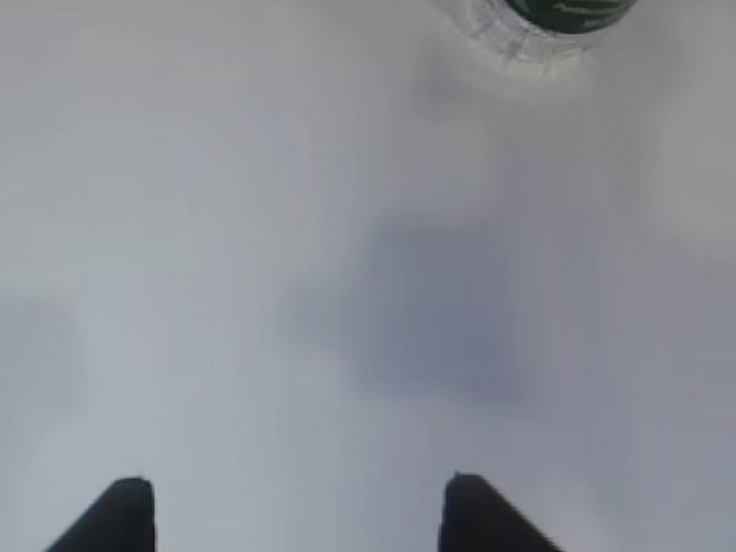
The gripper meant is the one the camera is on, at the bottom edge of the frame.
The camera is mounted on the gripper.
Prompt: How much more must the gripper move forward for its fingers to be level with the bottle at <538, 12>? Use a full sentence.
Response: Only counting the approach direction, the bottle at <538, 12> is forward of the fingertip plane by 20.1 centimeters.

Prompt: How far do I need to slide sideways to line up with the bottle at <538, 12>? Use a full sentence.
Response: The lateral move that lines the hand up with the bottle at <538, 12> is 8.5 centimeters to the right.

